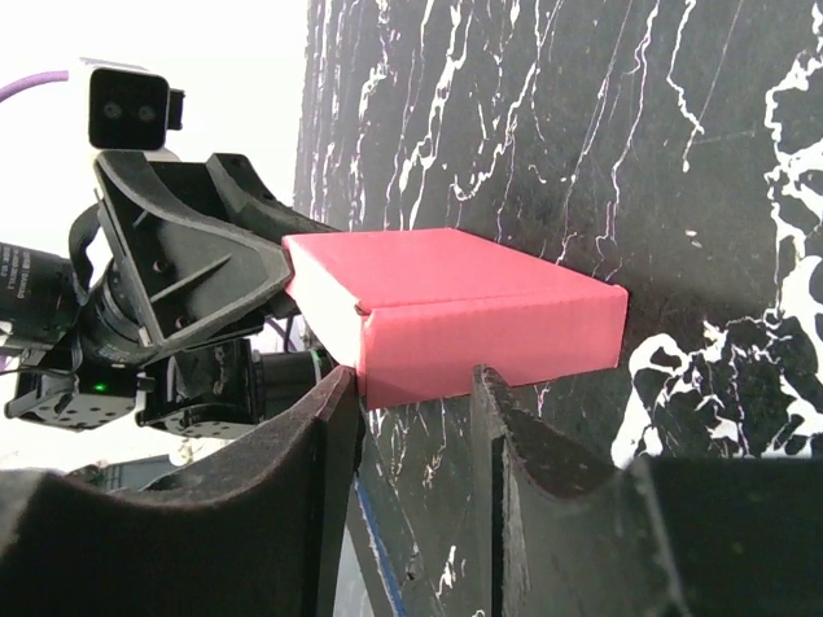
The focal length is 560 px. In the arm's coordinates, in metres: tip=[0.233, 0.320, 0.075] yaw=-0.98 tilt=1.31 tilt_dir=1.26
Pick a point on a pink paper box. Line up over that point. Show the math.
Pink paper box: pixel (425, 302)
Going straight down, the gripper lands at: (417, 377)
Gap right in the picture ≈ 0.005 m
Gap up in the picture ≈ 0.020 m
Picture right, in the arm's axes = (cos(yaw), sin(yaw)) = (cos(-0.98), sin(-0.98)) = (0.557, -0.830)
Picture up, in the arm's axes = (-sin(yaw), cos(yaw)) = (0.830, 0.557)
Move = gap right * picture right + gap up * picture up = 0.005 * (0.557, -0.830) + 0.020 * (0.830, 0.557) = (0.019, 0.007) m
Target = tip + move = (0.233, 0.320) + (0.019, 0.007) = (0.252, 0.327) m
Length of the move = sqrt(0.019^2 + 0.007^2) = 0.02025 m
Lined up to begin with (within 0.02 m)? 0.02025 >= 0.02, so no
